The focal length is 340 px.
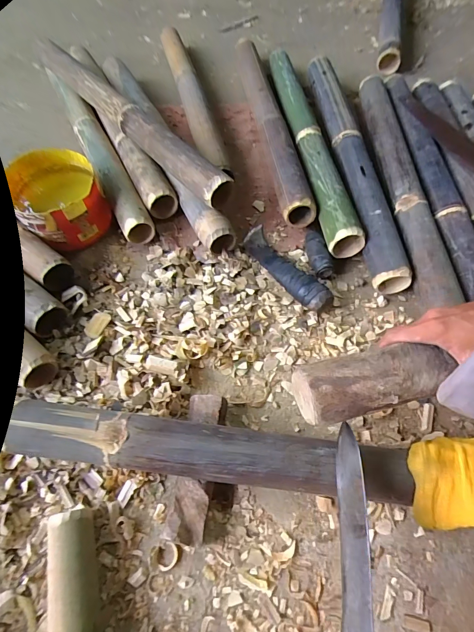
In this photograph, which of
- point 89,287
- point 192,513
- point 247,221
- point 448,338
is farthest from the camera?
point 247,221

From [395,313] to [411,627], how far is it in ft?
1.24

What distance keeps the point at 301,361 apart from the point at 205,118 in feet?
1.74

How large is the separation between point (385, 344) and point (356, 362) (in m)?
0.05

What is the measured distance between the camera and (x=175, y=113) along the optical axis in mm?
801

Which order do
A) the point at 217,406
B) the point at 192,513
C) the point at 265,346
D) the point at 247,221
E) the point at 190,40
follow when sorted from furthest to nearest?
the point at 190,40 → the point at 247,221 → the point at 265,346 → the point at 217,406 → the point at 192,513

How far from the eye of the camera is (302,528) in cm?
39.9

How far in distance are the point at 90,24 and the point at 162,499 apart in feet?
4.57

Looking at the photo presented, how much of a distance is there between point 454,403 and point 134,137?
0.64 m

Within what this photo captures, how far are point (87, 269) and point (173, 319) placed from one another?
188 mm

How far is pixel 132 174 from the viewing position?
0.63 meters

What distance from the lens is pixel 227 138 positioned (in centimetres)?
73.4

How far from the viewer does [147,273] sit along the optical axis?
57.5 cm

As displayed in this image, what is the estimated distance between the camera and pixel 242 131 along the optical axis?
758 mm

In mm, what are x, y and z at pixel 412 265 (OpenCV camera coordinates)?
(273, -78, 531)

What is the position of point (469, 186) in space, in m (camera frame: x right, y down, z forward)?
(0.398, -0.222, 0.585)

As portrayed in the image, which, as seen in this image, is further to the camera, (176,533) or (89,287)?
(89,287)

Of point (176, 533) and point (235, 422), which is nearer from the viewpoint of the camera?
point (176, 533)

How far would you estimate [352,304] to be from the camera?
0.55 meters

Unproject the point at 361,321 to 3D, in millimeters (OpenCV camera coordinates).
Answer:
(192, 9, 528)

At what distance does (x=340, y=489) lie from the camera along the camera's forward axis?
34.2 cm

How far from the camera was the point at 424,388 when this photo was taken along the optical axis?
345 millimetres

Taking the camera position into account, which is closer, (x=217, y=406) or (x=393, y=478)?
(x=393, y=478)
